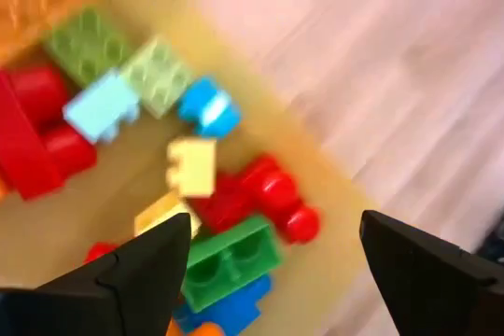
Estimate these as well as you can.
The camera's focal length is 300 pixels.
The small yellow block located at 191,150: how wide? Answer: 0.024 meters.
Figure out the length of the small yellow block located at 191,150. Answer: 0.034 meters.
